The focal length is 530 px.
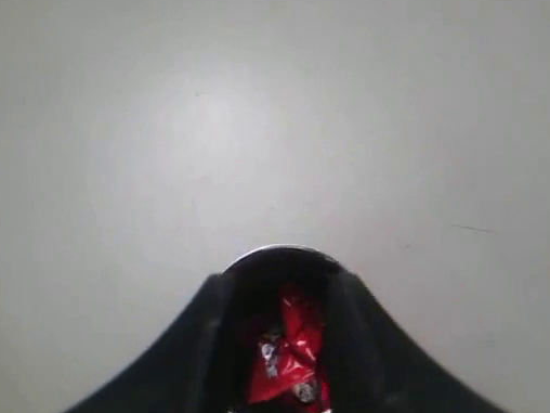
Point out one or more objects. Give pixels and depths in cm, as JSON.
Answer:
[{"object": "wrappers", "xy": [288, 353], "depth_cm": 22.0}]

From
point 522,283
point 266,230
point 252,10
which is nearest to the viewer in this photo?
point 522,283

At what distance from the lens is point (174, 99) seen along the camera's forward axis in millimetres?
353

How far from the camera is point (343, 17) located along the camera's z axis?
0.358 metres

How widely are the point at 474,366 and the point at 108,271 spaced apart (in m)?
0.198

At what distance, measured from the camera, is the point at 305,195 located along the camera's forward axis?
0.307 metres

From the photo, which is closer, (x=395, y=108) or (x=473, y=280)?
(x=473, y=280)

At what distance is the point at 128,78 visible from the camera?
0.368 m

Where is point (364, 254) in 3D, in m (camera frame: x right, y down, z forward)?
(0.048, 0.025, 0.287)

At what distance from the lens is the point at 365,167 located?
0.308 metres

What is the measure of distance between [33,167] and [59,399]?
0.147 m

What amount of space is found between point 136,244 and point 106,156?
0.068 meters

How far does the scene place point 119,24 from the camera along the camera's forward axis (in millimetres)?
393

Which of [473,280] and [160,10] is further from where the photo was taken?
[160,10]

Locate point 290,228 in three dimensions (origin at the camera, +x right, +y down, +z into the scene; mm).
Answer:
(9, 12, 300)

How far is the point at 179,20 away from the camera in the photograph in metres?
0.384

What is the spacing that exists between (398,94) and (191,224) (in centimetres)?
14.9

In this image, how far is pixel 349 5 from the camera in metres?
0.362
